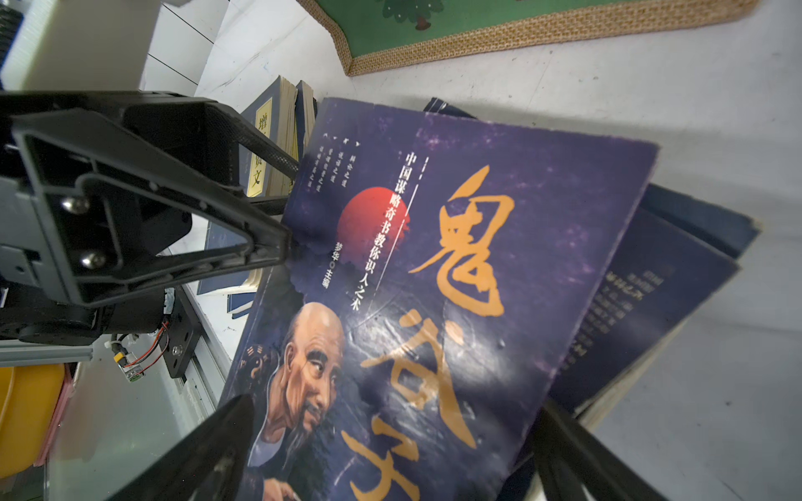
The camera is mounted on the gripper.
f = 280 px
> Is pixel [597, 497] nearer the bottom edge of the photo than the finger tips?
yes
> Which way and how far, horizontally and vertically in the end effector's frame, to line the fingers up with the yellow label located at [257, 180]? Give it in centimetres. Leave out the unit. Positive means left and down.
(12.3, -2.7)
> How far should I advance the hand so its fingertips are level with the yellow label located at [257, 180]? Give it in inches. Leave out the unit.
7.6
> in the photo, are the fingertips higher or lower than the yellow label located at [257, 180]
lower
